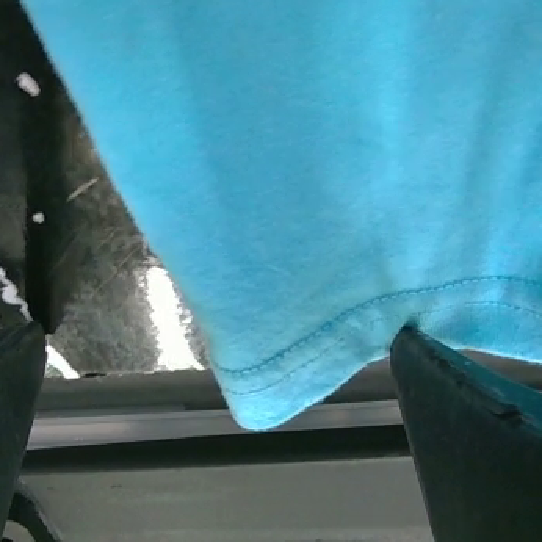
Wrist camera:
The distance from the gripper fingertips to the long-folded turquoise t-shirt seen at column 381, row 105 is what in centimetres? Return JSON. Answer: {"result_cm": 7.0}
